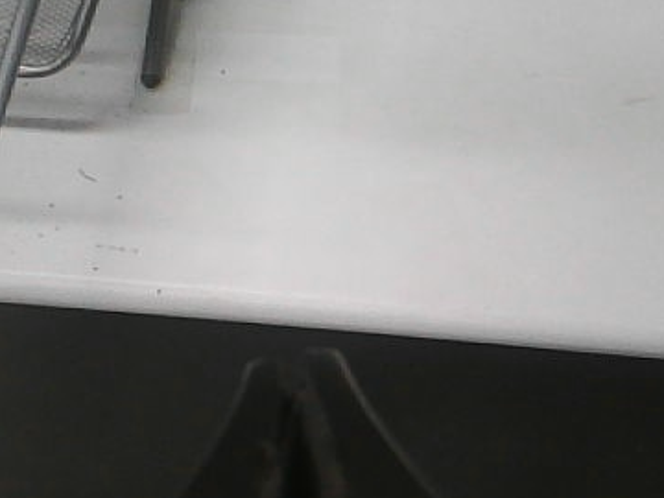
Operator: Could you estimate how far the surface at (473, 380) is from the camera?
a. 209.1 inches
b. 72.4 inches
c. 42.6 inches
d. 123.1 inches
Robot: c
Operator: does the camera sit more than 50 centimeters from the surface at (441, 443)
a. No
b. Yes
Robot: b
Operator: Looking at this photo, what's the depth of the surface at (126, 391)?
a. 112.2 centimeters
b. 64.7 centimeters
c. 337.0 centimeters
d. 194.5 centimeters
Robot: a
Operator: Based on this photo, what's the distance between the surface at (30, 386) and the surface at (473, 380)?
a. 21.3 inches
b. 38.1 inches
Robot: a
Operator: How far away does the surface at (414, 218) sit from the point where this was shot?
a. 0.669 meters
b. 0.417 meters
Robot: b
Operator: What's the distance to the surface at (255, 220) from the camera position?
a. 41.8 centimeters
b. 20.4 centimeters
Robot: a
